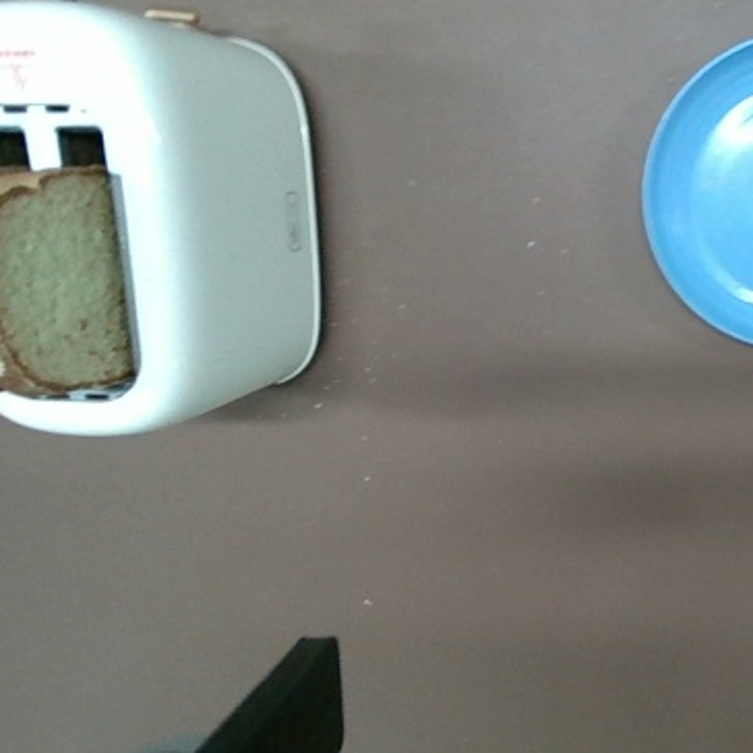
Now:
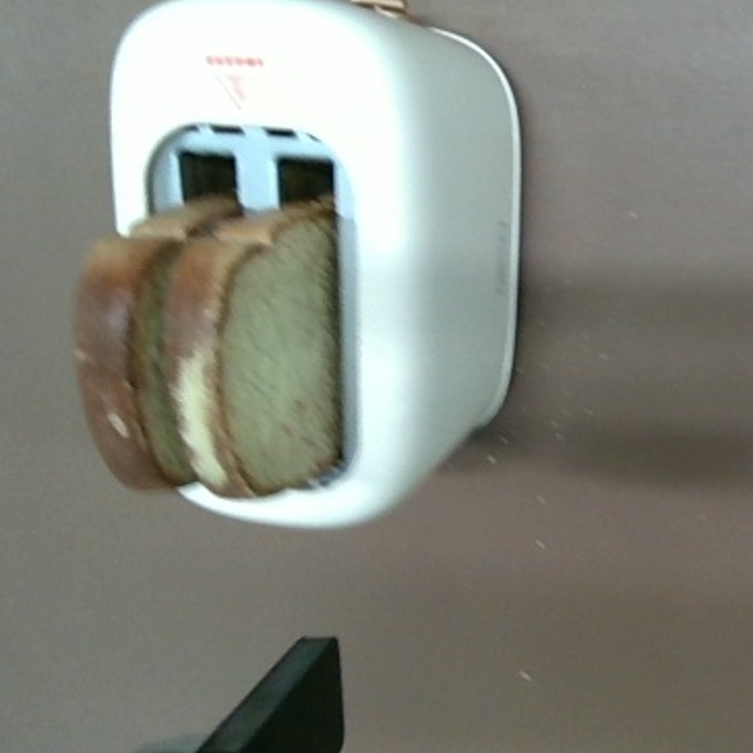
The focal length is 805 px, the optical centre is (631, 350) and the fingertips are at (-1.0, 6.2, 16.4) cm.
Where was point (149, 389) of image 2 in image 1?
out of view
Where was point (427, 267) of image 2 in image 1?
[189, 213]
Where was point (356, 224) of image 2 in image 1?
[122, 178]
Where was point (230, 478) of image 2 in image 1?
[9, 369]
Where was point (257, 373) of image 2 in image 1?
[32, 288]
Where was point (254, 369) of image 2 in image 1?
[27, 284]
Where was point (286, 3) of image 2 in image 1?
[56, 8]
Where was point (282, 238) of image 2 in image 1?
[51, 185]
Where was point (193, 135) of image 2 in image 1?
out of view
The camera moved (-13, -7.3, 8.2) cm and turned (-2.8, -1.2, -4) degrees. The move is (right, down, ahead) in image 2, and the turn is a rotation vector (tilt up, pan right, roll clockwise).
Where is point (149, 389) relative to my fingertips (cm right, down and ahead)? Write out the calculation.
Same point in image 1: out of view, so can't triangulate
Depth: about 27.5 cm
Right of the camera: about -16.6 cm
Down from the camera: about 1.4 cm
From the fingertips = (right, down, depth) - fingertips = (-16.6, 1.4, 27.5) - (-1.0, 6.2, 16.4) = (-15.6, -4.8, 11.1) cm
Between the fingers? no
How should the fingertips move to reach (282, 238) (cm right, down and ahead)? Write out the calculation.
Same point in image 1: (51, 185)
Lens distortion: small
With the camera's turn undone = (51, 185) rotated by (2.8, 1.2, 4) degrees = (83, 107)
Shift in x = 83 - 282 = -199 px
Pixels from centre = 83 - 631 = -548 px
Depth = (focal length * move right - pixels from centre * move ahead) / shift = (805 * (-13) - (-548) * 8.2) / (-199) = (-10465 - (-4493.6)) / (-199) = -5971.4 / (-199) = 30.0 cm
Right of the camera = (x - centre x) * depth / focal length = (282 - 631) * 30.0 / 805 = -13.0 cm
Down from the camera = (y - centre y) * depth / focal length = (238 - 350) * 30.0 / 805 = -4.2 cm
From the fingertips = (right, down, depth) - fingertips = (-13.0, -4.2, 30.0) - (-1.0, 6.2, 16.4) = (-12.0, -10.4, 13.6) cm
Between the fingers? no
